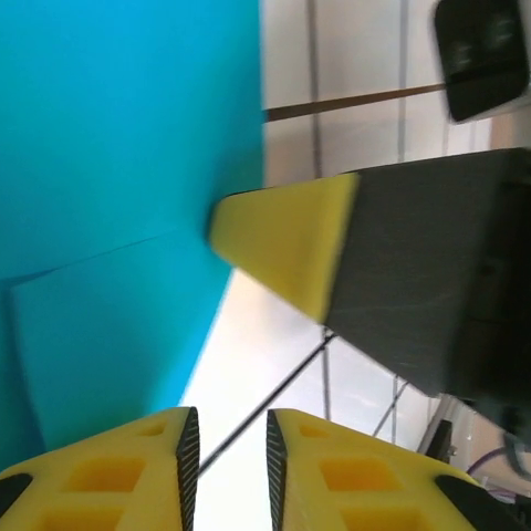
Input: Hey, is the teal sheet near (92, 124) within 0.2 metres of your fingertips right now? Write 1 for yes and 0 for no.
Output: 1
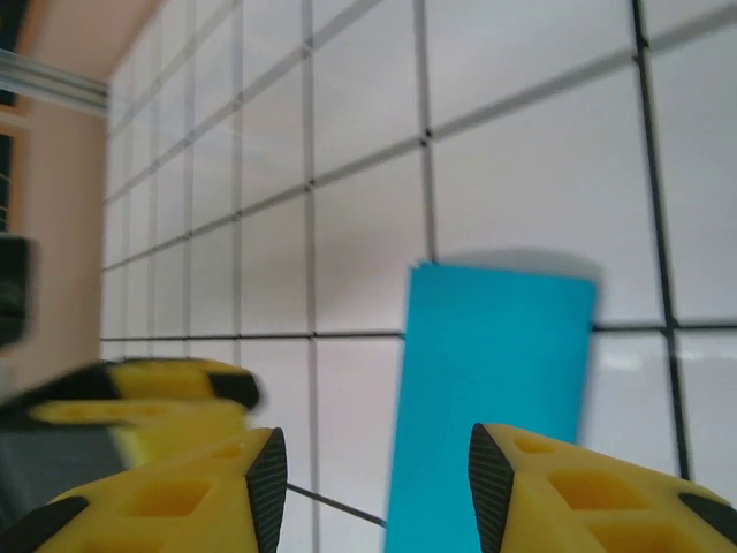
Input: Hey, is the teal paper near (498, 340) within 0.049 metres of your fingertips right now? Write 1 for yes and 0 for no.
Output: 0
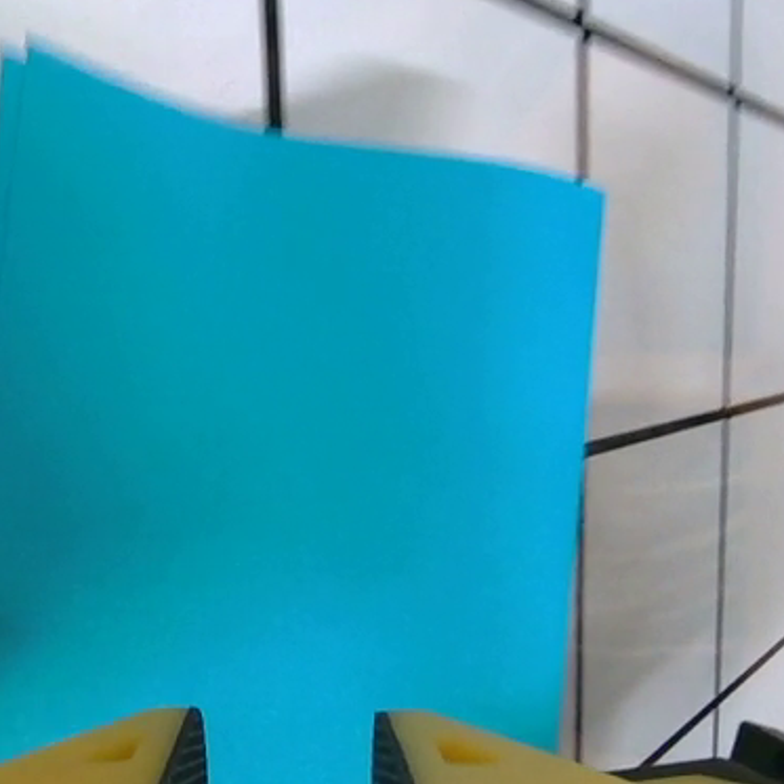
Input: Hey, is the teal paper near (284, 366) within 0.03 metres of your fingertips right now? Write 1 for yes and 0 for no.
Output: 0
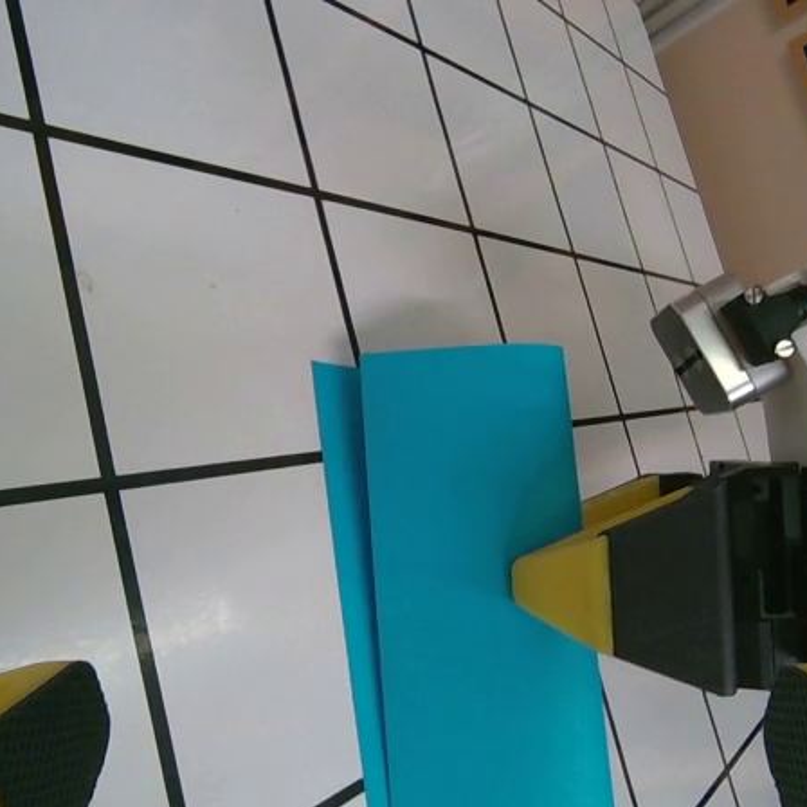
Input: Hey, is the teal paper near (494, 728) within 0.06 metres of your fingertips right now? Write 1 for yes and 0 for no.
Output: 0
